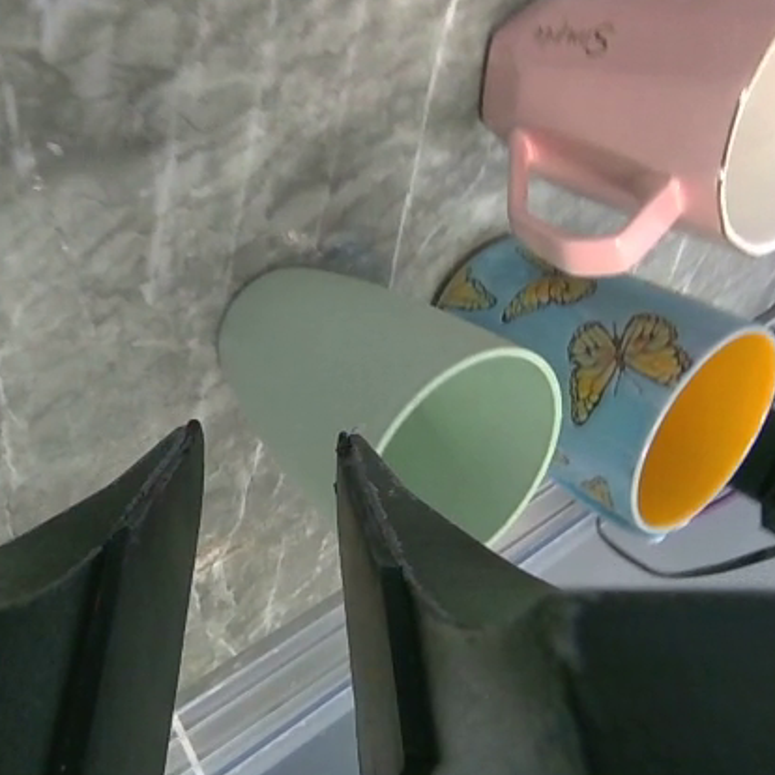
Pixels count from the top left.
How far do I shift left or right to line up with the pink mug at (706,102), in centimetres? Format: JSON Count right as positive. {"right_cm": 11.8}
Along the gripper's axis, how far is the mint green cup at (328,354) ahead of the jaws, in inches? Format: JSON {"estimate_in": 2.1}
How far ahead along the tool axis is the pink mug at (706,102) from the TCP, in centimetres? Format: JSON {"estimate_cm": 10.3}
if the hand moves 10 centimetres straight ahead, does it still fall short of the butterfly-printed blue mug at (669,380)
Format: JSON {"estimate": false}
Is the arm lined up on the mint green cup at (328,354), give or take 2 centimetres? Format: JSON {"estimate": false}
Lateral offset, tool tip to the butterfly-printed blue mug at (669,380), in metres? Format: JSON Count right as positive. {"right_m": 0.127}
